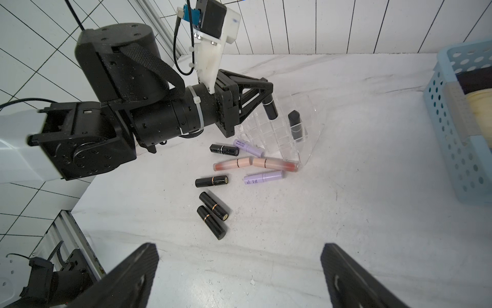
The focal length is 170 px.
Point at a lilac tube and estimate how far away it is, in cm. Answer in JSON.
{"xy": [262, 177], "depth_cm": 35.5}
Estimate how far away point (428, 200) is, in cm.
25.4
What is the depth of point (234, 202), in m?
0.373
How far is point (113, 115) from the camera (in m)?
0.175
